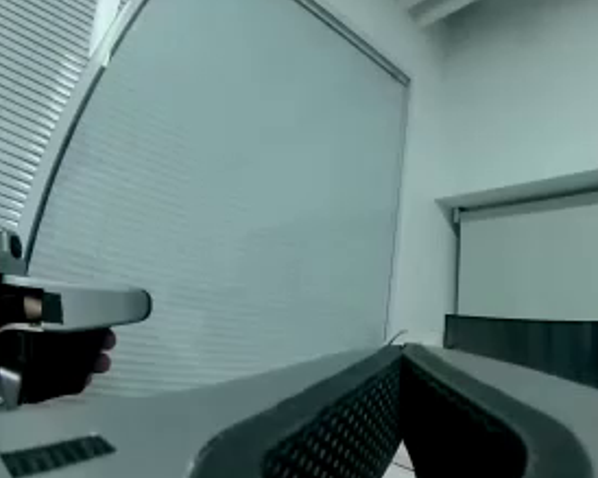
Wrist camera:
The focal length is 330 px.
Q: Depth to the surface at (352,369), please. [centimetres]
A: around 9.8 cm
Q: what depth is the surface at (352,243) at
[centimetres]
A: around 124.9 cm
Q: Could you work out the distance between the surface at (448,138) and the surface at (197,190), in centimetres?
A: around 126.3 cm
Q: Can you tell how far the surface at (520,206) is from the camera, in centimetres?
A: around 126.8 cm
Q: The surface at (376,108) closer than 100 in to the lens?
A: yes
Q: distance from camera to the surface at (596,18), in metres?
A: around 0.882 m
